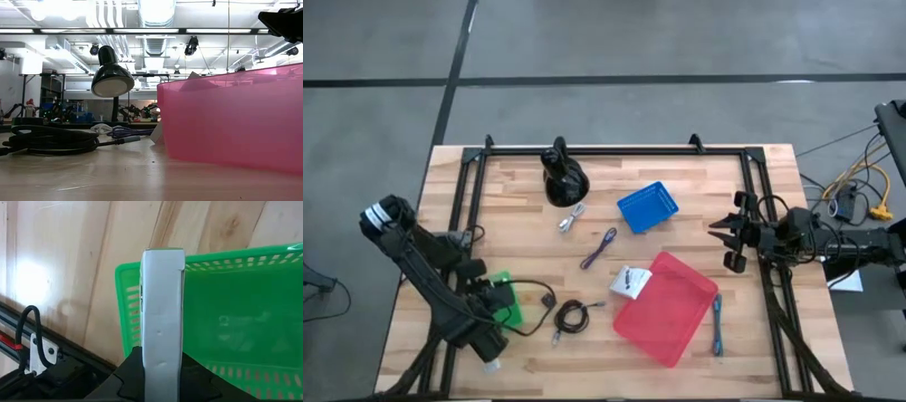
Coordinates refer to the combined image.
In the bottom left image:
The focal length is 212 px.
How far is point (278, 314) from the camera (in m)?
0.173
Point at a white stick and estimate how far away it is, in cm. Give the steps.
Position in the image: (162, 331)
Endpoints: (141, 341), (182, 341)
Span in pixels = 182 − 141 = 41 px
Physical span ≈ 1.5 cm
Depth = focal length × physical span ÷ span in pixels = 212 × 1.5 ÷ 41 = 7.8 cm
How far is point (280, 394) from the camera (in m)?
0.172
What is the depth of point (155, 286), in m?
0.075
